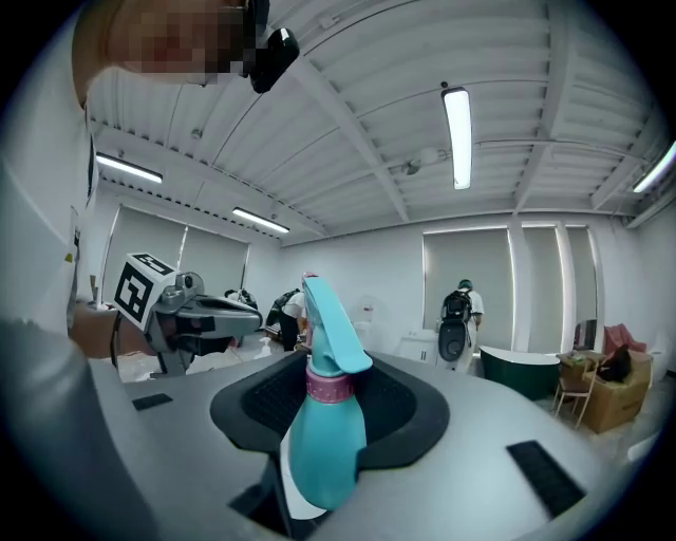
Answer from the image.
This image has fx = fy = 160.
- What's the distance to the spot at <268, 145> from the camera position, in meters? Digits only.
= 1.456
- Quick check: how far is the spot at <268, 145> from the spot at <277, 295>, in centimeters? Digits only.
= 387.0
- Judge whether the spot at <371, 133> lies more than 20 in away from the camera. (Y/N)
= Y
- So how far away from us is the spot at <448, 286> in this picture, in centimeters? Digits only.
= 234.4
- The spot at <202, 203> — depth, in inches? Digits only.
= 101.4
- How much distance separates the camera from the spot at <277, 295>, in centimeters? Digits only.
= 450.7
